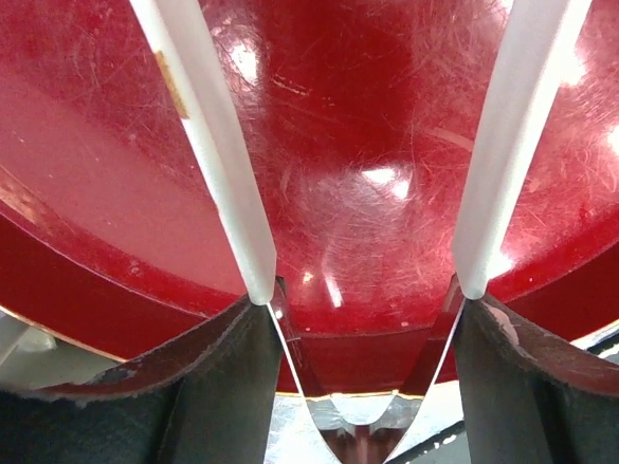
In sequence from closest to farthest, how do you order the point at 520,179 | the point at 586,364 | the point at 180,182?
the point at 586,364, the point at 520,179, the point at 180,182

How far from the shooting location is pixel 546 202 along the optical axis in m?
0.15

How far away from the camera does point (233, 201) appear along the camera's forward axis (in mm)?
106

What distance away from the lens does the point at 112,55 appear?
0.455 feet

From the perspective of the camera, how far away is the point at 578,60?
0.413ft

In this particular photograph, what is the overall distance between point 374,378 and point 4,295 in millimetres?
135

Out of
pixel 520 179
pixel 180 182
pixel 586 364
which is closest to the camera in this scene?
pixel 586 364

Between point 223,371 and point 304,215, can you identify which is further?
point 304,215

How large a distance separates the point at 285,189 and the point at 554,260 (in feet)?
0.35

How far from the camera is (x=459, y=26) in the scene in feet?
0.41

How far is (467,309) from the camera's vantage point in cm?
11.6

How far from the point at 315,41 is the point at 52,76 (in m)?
0.08

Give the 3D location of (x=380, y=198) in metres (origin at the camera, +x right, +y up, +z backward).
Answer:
(0.025, 0.012, -0.159)

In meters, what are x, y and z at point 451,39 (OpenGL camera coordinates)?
(0.041, 0.055, -0.126)

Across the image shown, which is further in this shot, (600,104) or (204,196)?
(204,196)

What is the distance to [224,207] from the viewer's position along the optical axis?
10.6 cm

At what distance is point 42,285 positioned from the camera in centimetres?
17.5

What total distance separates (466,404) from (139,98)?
13.0 cm

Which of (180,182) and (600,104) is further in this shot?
(180,182)

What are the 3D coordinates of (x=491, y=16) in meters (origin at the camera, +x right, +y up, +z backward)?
(0.051, 0.061, -0.121)

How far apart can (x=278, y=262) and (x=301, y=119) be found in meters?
0.06

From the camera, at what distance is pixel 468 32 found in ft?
0.41

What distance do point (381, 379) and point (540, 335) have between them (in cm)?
10.7
